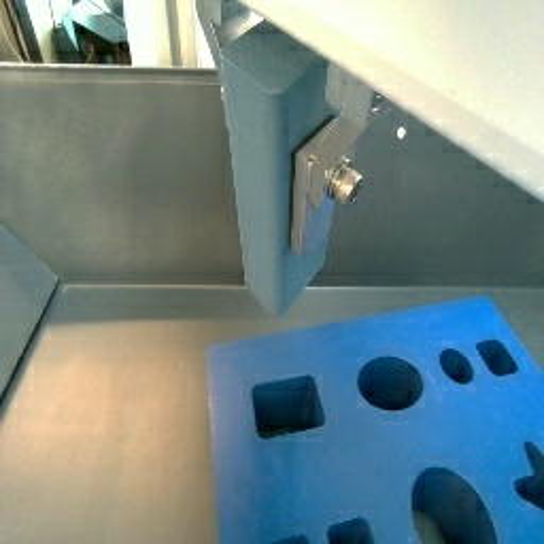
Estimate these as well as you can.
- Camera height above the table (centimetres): 23.8
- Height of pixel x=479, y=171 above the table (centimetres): 8.8
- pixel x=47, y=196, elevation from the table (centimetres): 6.6
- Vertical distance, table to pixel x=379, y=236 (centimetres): 4.0
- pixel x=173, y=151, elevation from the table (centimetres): 9.5
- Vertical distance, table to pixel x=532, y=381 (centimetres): 5.0
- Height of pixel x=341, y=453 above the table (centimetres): 5.0
